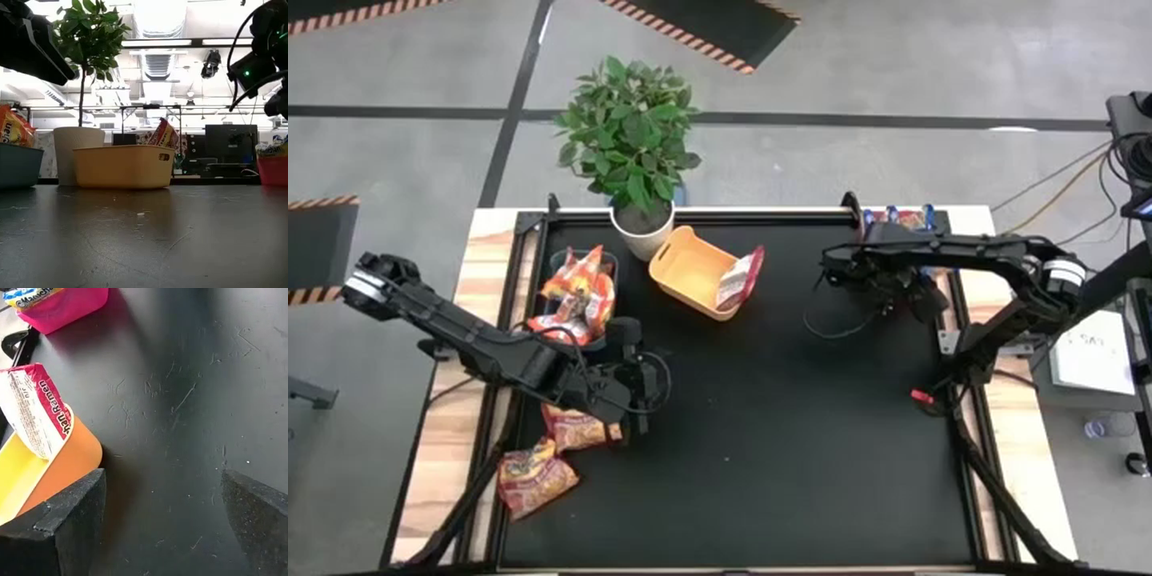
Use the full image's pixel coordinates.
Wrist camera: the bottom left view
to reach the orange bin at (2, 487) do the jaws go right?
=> no
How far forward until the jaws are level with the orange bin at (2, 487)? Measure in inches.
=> approximately 8.7 inches
